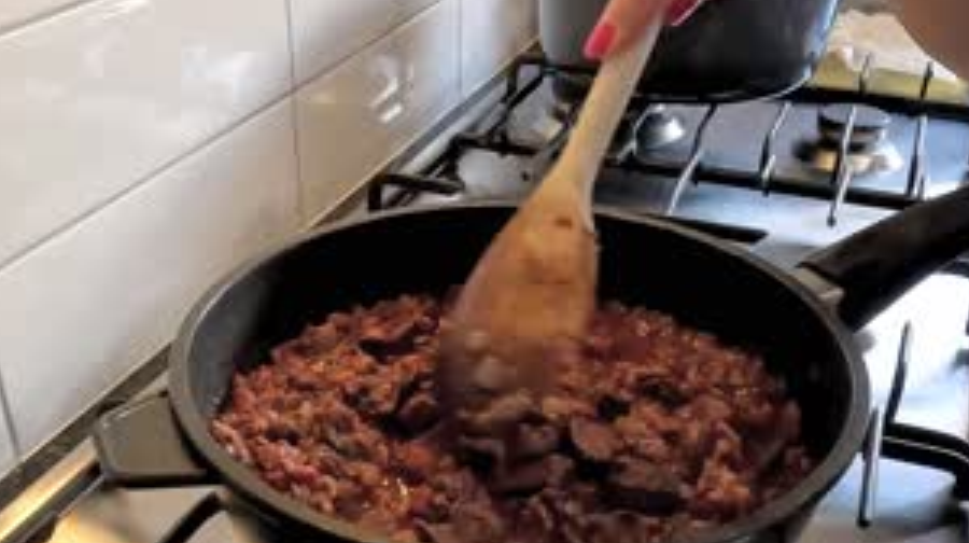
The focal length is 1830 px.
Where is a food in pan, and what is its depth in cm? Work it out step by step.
Location: (544, 457)
Opposite edges: (214, 425), (809, 457)
Apparent size = √((809 - 214)² + (457 - 425)²) = 596 px
True size ≈ 25.3 cm
Distance from the camera = focal length · true size / apparent size = 1830 · 25.3 / 596 = 77.7 cm
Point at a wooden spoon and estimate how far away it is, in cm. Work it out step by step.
Location: (541, 263)
Opposite edges: (460, 418), (650, 27)
Apparent size = √((650 - 460)² + (418 - 27)²) = 435 px
True size ≈ 19.0 cm
Distance from the camera = focal length · true size / apparent size = 1830 · 19.0 / 435 = 79.9 cm
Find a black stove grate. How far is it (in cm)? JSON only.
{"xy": [692, 166], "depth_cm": 110.2}
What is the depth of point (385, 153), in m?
1.17
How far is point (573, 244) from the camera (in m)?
0.80
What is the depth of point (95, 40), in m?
0.86
